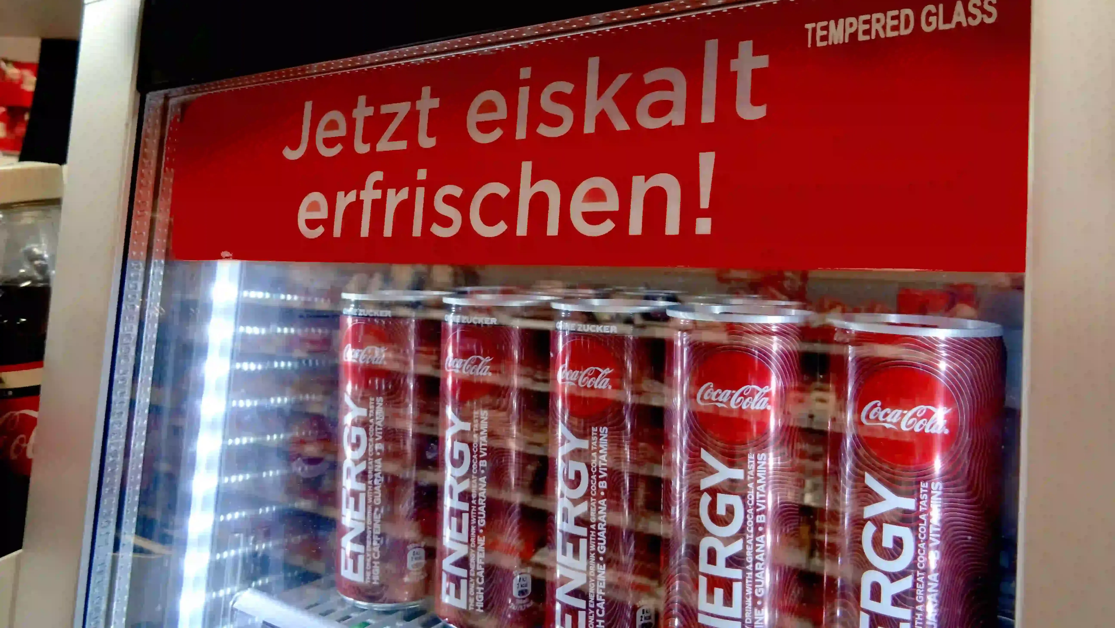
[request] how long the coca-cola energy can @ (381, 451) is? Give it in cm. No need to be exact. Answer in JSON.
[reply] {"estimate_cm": 13}
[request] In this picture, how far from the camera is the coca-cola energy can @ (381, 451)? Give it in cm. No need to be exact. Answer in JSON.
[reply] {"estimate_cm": 37}
